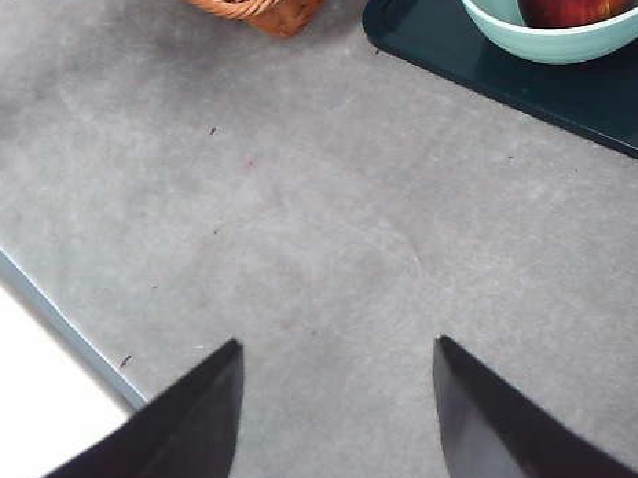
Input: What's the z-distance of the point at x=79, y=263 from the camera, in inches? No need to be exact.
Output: Somewhere near 16 in.
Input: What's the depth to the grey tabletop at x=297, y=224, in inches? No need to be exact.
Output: Maybe 14 in.
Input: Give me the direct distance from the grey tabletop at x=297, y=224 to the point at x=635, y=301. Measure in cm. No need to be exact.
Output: Looks like 18 cm.
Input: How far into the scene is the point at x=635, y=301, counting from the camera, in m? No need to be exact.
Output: That's 0.29 m.
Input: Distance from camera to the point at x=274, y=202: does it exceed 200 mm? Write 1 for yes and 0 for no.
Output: 1
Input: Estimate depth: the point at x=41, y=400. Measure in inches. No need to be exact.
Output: Roughly 15 in.
